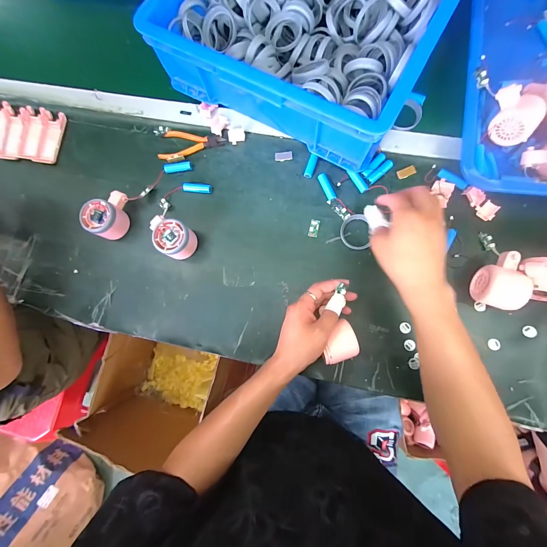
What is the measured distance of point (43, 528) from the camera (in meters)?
0.93

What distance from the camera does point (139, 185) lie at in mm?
493

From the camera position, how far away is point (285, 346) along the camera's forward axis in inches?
14.45

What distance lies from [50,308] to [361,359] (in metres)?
0.54

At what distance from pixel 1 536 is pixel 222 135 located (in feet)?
4.74

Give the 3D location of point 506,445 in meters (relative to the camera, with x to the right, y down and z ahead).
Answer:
(0.252, 0.185, 0.289)

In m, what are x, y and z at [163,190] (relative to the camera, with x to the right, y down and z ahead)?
(-0.200, -0.151, 0.484)

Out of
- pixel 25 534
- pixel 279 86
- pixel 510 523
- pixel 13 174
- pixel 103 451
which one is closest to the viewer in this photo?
pixel 510 523

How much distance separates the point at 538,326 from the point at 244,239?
18.72 inches

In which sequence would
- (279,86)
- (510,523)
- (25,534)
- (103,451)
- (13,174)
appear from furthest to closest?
(25,534) → (103,451) → (13,174) → (279,86) → (510,523)

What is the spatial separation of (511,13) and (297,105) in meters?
0.44

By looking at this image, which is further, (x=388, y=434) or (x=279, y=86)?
(x=388, y=434)

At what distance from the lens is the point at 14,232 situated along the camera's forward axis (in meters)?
0.49

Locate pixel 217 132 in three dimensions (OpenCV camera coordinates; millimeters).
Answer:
(-102, -258, 486)

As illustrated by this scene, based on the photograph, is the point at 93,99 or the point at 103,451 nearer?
the point at 93,99

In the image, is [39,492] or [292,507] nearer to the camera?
[292,507]

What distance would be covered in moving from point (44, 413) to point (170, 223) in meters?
0.70

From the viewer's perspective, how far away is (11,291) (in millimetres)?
474

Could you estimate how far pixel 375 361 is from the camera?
1.369 feet

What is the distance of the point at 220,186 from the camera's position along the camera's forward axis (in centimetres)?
48.5

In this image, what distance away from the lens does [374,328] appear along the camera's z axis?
1.413ft

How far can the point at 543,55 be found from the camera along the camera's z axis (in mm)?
446

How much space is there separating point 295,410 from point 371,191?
1.427ft
